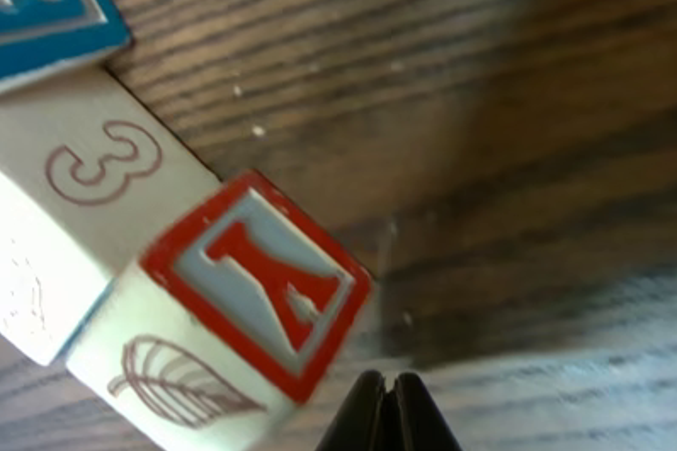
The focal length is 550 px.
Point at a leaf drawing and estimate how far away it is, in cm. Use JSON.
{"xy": [181, 388], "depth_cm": 7.8}
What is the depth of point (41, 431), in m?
0.16
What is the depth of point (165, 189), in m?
0.09
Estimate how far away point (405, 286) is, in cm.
9.6
